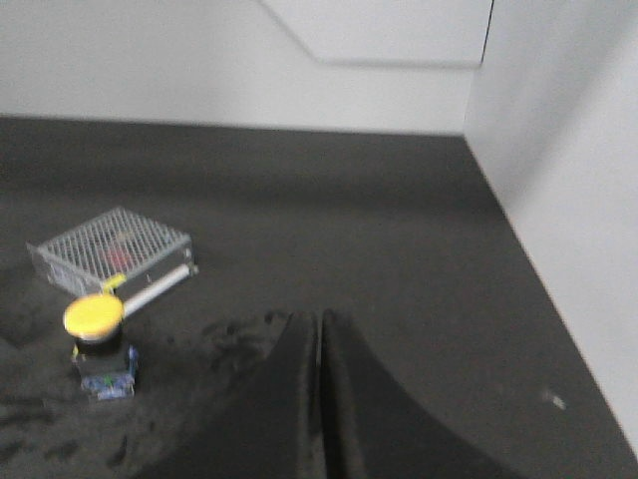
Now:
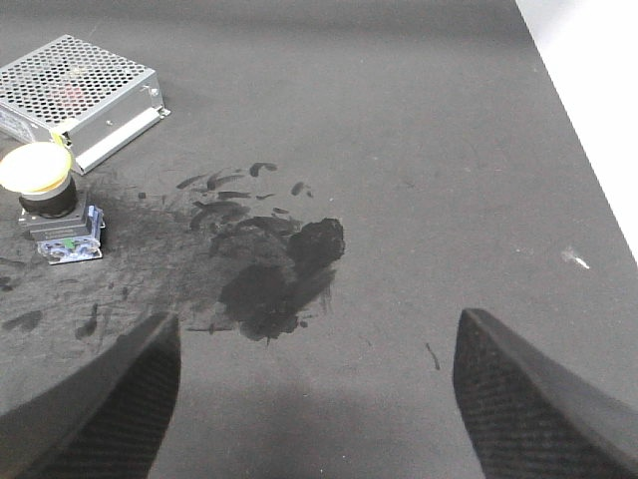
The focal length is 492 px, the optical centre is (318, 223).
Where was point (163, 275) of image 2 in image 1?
[186, 411]
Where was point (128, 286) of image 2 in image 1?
[154, 420]
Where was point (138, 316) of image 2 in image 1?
[162, 448]
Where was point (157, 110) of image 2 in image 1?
[188, 268]
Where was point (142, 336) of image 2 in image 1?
on the gripper
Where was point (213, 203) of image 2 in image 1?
[232, 347]
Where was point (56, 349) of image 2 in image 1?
[88, 478]
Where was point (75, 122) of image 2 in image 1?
[122, 277]
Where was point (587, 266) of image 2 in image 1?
[564, 407]
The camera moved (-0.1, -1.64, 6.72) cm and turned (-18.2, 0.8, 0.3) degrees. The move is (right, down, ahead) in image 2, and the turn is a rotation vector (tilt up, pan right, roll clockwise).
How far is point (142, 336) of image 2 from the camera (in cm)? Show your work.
In image 1: it moves with the camera, so can't triangulate
Depth: about 10.1 cm
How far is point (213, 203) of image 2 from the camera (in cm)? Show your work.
In image 1: (232, 347)
Lens distortion: small
Without the rotation = (232, 347) rotated by (18.2, -0.8, -0.3) degrees = (228, 189)
Disparity in x = 228 - 213 = 15 px
Pixels from centre = 228 - 318 = -90 px
Depth = (focal length * move right - pixels from centre * move ahead) / disparity = (492 * (-0.1) - (-90) * 6.72) / 15 = (-49.2 - (-604.8)) / 15 = 555.6 / 15 = 37.0 cm
